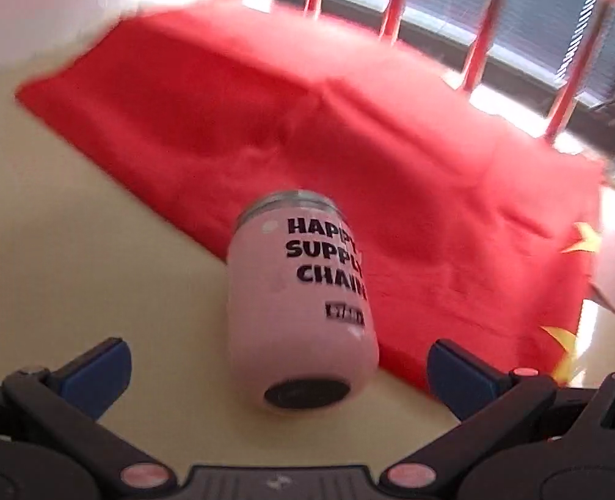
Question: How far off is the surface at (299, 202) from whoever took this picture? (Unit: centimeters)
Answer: 27.1 centimeters

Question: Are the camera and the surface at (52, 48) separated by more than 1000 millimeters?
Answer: no

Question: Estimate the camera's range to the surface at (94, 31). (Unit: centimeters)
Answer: 60.2 centimeters

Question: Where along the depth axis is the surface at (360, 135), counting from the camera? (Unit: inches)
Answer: 16.4 inches

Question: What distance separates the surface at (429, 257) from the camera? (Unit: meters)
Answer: 0.363 meters

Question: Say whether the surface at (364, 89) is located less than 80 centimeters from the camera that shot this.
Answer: yes

